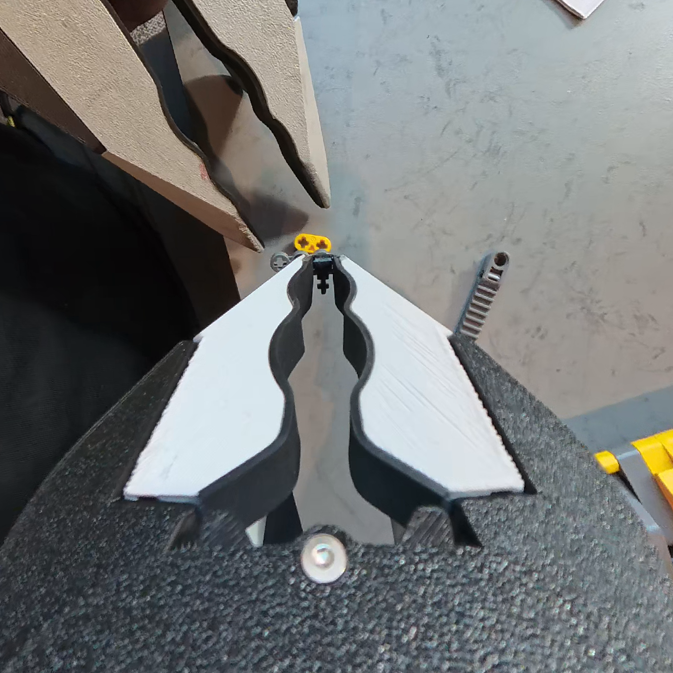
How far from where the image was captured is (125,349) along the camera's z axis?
0.679ft

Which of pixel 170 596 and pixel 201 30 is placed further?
pixel 201 30

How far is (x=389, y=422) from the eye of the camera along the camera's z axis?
7.7 cm

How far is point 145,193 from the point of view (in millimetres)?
260

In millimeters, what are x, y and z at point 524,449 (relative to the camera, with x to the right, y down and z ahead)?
(33, 19, 73)

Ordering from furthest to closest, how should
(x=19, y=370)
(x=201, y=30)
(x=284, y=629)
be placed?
1. (x=19, y=370)
2. (x=201, y=30)
3. (x=284, y=629)

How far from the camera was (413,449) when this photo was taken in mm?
73

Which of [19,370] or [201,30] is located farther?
[19,370]

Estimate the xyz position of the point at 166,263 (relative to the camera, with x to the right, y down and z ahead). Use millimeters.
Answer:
(-113, -50, 259)

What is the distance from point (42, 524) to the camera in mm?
60

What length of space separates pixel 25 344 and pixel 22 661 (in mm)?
156

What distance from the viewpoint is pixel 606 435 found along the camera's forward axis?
17.4 centimetres

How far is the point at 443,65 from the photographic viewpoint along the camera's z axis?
0.160 metres

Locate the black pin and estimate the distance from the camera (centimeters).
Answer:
(321, 275), 14.8 centimeters

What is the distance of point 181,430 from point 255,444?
0.014 metres

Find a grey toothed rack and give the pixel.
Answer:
(480,305)

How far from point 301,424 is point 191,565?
0.410ft

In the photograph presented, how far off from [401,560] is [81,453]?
0.055m

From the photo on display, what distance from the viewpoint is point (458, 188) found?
0.166 m
